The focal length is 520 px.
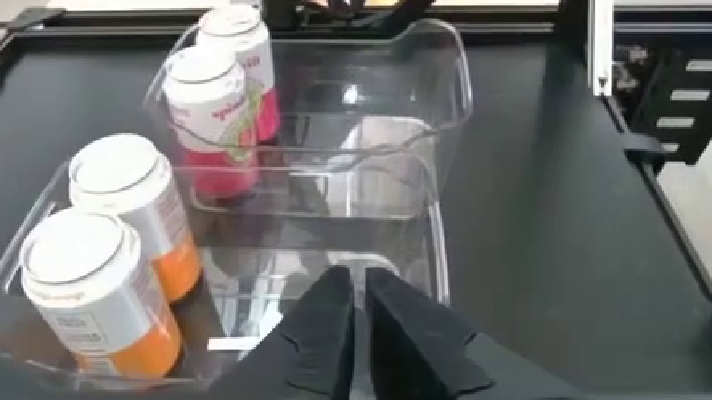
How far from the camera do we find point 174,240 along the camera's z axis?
1.175 feet

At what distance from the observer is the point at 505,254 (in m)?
0.461

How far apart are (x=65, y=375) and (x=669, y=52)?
747 mm

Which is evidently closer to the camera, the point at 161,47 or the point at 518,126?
the point at 518,126

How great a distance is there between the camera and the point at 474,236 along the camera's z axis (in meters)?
0.476

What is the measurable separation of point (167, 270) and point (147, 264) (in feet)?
0.231

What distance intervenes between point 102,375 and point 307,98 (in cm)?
38.7

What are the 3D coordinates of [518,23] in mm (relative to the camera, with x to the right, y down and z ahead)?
(223, -245, 739)

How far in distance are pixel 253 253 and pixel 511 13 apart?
520 millimetres

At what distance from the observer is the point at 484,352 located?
0.069 m

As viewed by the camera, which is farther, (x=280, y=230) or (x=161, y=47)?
(x=161, y=47)

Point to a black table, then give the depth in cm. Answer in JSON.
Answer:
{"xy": [553, 214], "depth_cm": 49.9}

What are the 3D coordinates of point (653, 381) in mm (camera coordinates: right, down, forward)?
(208, 128, 380)

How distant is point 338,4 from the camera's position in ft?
1.179

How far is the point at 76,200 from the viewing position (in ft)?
1.035

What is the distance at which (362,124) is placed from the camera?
1.928 feet

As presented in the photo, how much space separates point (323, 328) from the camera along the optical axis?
0.074 m

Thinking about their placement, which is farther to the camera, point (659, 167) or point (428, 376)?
point (659, 167)
